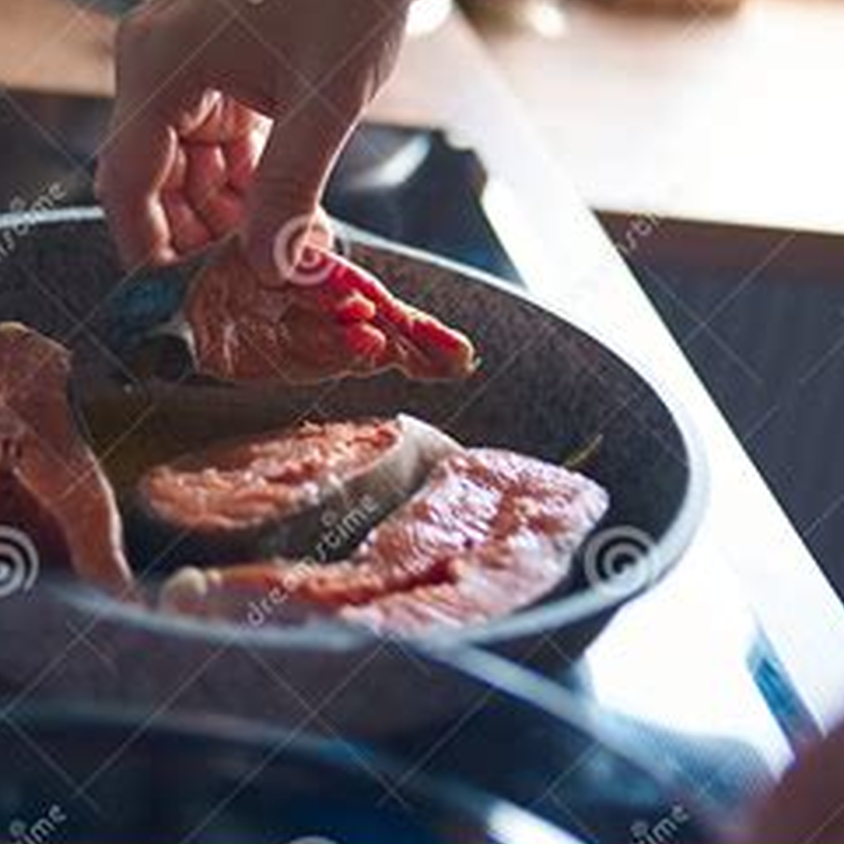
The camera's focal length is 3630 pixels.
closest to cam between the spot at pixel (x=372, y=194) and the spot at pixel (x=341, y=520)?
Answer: The spot at pixel (x=341, y=520)
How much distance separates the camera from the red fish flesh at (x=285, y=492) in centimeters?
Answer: 104.2 centimeters
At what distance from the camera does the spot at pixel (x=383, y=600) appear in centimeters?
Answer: 100.4 centimeters
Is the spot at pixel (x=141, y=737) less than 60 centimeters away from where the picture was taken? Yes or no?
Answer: No
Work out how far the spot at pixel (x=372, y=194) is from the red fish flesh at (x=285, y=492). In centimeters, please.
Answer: 45.2 centimeters
